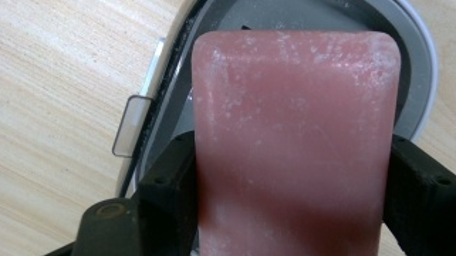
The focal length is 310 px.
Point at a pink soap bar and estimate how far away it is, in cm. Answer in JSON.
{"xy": [294, 88], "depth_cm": 7.3}
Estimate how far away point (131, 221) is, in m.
0.07
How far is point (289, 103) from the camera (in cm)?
7.4
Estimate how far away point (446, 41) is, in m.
0.14
